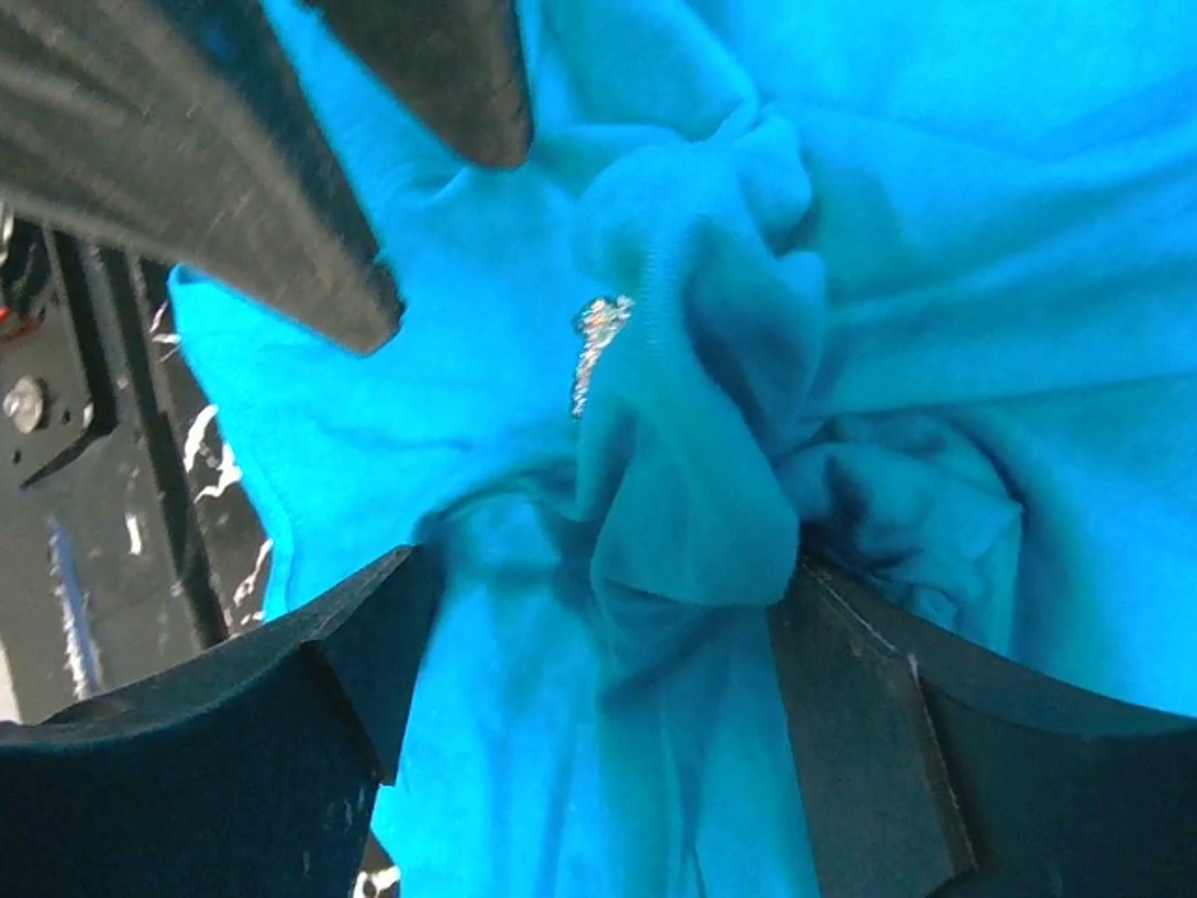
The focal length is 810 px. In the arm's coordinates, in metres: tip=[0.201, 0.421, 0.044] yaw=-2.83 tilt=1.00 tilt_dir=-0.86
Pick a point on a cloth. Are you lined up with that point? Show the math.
Cloth: pixel (988, 232)
Spot straight below the gripper: (623, 543)
Gap right in the picture ~ 0.071 m
Gap up in the picture ~ 0.050 m
Picture right, in the arm's axes = (cos(yaw), sin(yaw)) = (cos(-2.83), sin(-2.83)) = (-0.952, -0.307)
Picture up, in the arm's axes = (-sin(yaw), cos(yaw)) = (0.307, -0.952)
Move = gap right * picture right + gap up * picture up = 0.071 * (-0.952, -0.307) + 0.050 * (0.307, -0.952) = (-0.052, -0.069) m
Goal = tip + move = (0.201, 0.421) + (-0.052, -0.069) = (0.149, 0.352) m
Distance to move = sqrt((-0.052)**2 + (-0.069)**2) = 0.086 m
Lined up (within 0.02 m)? 0.086 >= 0.02, so no
